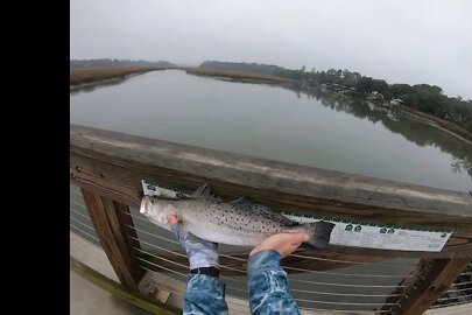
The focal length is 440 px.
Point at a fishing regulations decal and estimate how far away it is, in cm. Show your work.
Pixel: (352, 229)
Edge pixels: (142, 187), (443, 245)
Size in pixels = sqrt((443 - 142)**2 + (245 - 187)**2) = 307 px
Physical size ~ 93.1 cm
Distance from the camera = focal length * physical size / size in pixels = 440 * 93.1 / 307 = 133.4 cm
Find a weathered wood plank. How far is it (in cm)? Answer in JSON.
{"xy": [269, 184], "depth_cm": 120.4}
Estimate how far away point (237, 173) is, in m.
1.222
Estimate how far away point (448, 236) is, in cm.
135.4
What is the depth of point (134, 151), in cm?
127.9
